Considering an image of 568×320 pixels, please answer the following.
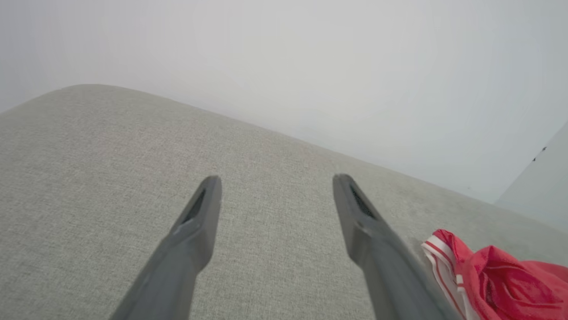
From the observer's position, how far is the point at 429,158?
2.359 ft

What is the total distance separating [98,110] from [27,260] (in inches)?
9.71

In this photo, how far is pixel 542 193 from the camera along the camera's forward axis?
86.1 centimetres

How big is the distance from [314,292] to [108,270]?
161 millimetres

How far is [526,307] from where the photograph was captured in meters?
0.213

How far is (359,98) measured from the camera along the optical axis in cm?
63.5

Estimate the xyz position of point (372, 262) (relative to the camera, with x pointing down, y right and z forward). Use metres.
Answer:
(0.027, 0.023, 0.075)

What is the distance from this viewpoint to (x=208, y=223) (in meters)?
0.086

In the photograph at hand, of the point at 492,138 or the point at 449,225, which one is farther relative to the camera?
the point at 492,138

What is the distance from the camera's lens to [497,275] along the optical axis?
0.241 m

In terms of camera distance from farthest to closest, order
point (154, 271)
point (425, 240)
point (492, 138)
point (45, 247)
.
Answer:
point (492, 138) → point (425, 240) → point (45, 247) → point (154, 271)

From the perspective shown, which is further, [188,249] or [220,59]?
[220,59]

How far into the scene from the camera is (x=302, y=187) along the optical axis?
35.7 centimetres

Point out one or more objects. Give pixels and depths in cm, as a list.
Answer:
- garment (514,291): 22.9 cm

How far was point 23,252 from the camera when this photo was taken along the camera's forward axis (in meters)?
0.194

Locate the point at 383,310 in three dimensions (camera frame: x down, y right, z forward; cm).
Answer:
(3.5, 2.3, 6.8)

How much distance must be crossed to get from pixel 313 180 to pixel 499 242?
0.292m

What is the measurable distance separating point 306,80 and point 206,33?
0.233 meters
